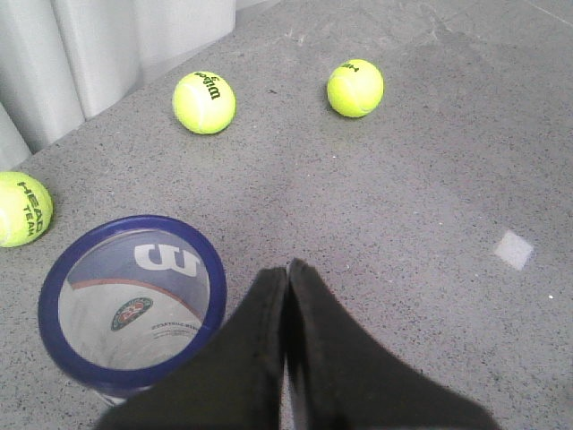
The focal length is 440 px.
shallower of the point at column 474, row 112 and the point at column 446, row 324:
The point at column 446, row 324.
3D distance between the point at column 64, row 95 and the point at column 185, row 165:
14 cm.
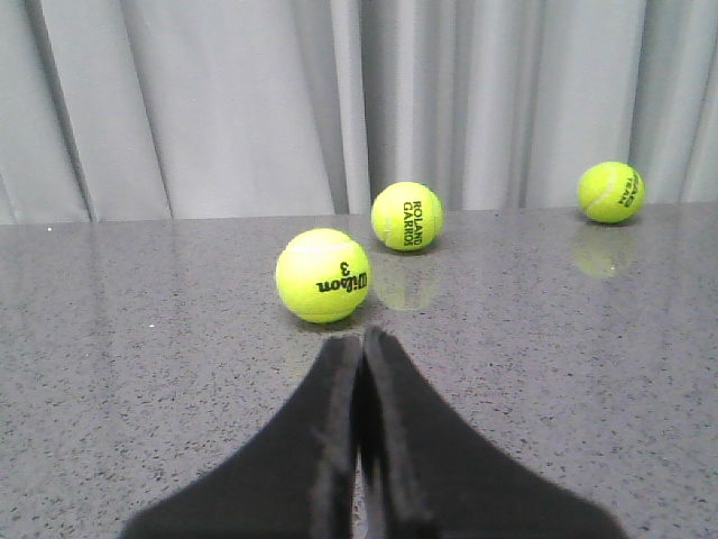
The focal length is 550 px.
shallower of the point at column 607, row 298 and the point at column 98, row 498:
The point at column 98, row 498.
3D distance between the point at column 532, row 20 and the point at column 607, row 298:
36 cm.
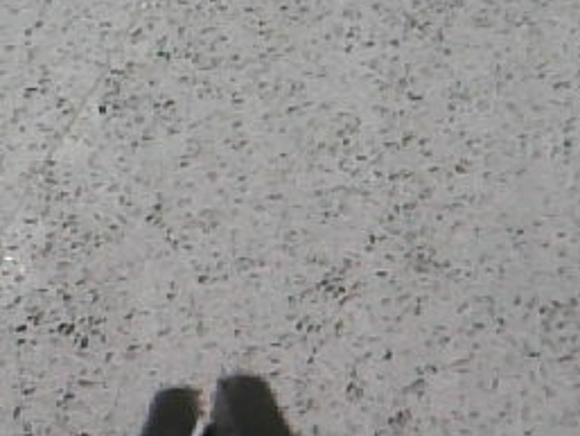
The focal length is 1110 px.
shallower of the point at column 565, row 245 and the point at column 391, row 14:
The point at column 565, row 245.
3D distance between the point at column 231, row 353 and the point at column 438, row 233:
6 cm.
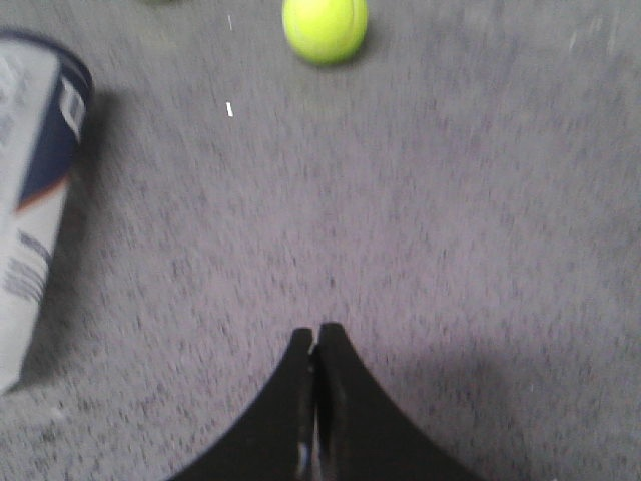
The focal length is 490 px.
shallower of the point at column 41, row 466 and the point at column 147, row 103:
The point at column 41, row 466.
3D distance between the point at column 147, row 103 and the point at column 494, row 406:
31 cm.
